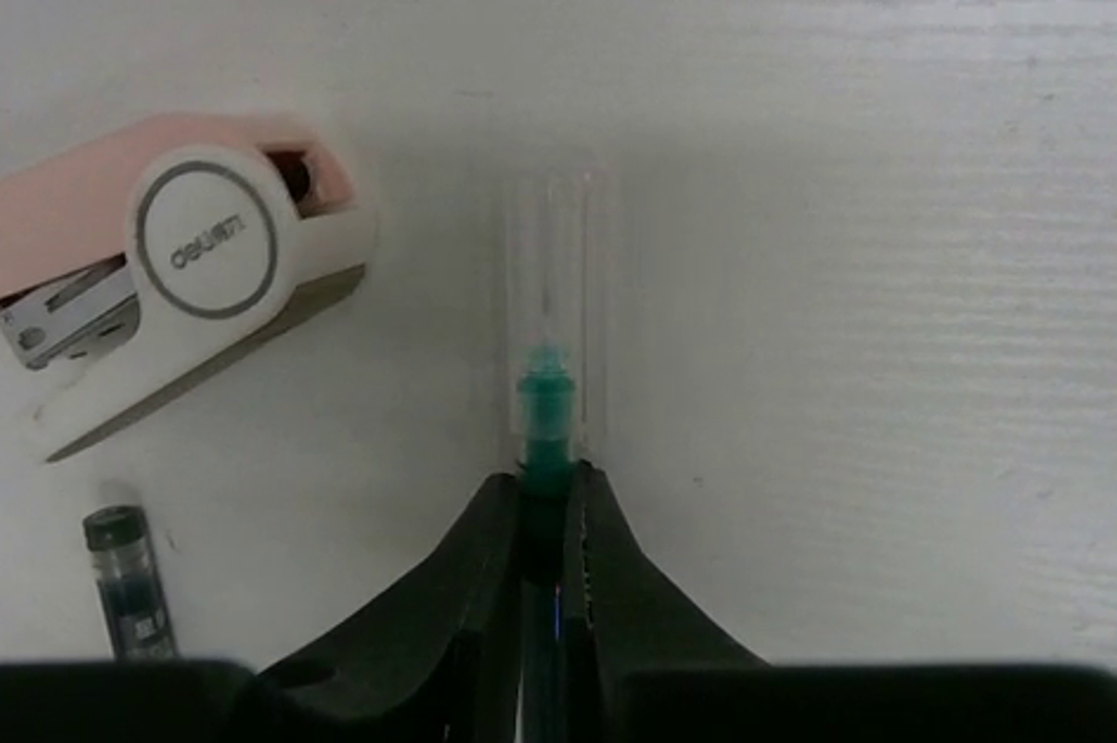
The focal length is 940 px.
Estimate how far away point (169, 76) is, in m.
0.15
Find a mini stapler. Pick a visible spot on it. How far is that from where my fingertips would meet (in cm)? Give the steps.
Where the fingertips would meet: pixel (551, 492), depth ~ 14.9 cm
Mini stapler: pixel (145, 256), depth ~ 12.6 cm
Ahead = object depth - fingertip depth = 12.6 - 14.9 = -2.3 cm
Right of the fingertips ~ -5.4 cm
Down from the fingertips ~ -3.5 cm
Total distance = sqrt(ahead**2 + right**2 + down**2) = sqrt((-2.3)**2 + (-5.4)**2 + (-3.5)**2) = 6.8 cm
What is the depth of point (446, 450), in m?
0.15
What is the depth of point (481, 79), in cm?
13.7
